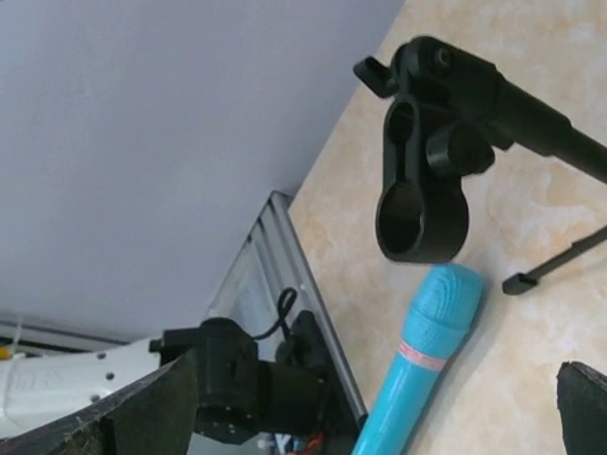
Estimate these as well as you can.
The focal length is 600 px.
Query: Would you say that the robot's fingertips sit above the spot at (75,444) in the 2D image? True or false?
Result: True.
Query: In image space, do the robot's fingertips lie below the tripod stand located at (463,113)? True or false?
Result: True.
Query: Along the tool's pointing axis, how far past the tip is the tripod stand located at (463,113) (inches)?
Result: Only counting the approach direction, the tripod stand located at (463,113) is forward of the fingertip plane by 4.0 in.
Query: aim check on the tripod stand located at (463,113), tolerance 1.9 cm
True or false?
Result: false
